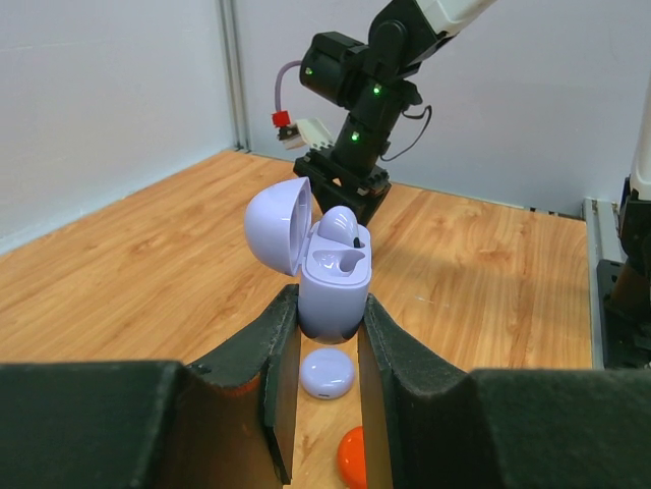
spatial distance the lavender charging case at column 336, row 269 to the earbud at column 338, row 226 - 1.7 centimeters
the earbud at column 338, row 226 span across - 1.3 centimeters
